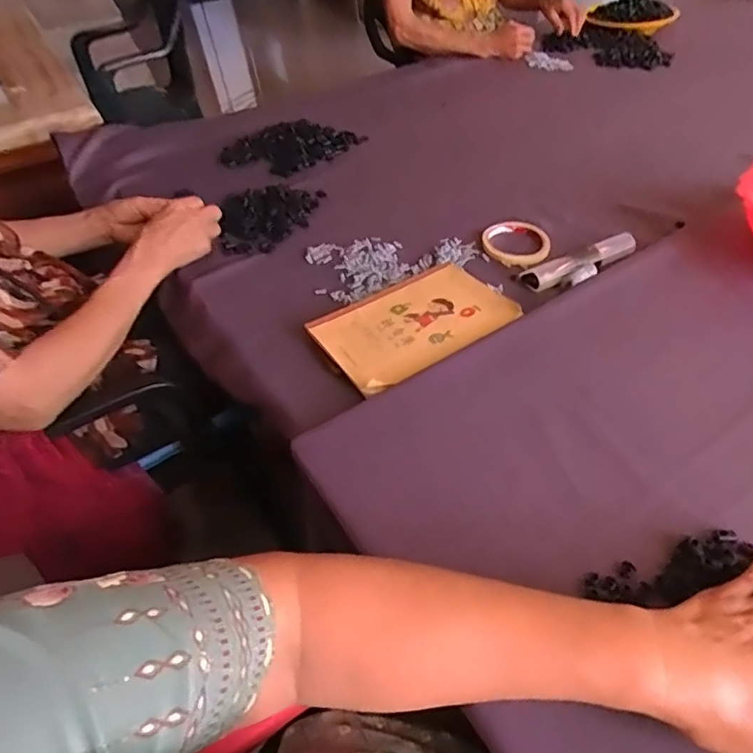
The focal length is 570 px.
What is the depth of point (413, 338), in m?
0.643
